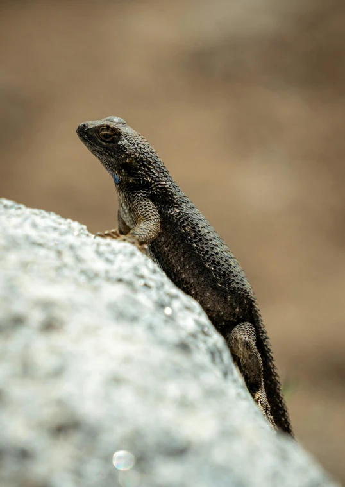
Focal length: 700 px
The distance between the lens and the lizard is 16.5 centimeters.
